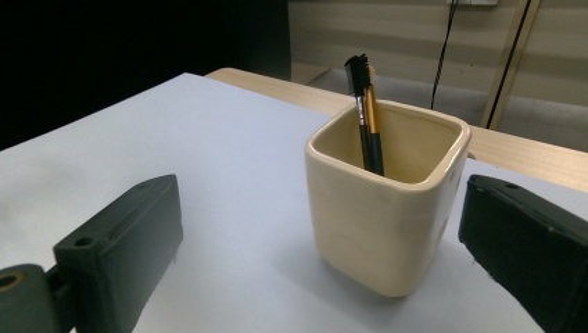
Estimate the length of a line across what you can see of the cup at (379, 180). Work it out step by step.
Real span ≈ 13.0 cm
Opposite edges: (336, 269), (415, 107)
Span in the image = √((415 - 336)² + (269 - 107)²) = 180 px
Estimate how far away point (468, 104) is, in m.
1.413
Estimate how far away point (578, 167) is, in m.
0.316
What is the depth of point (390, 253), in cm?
17.5
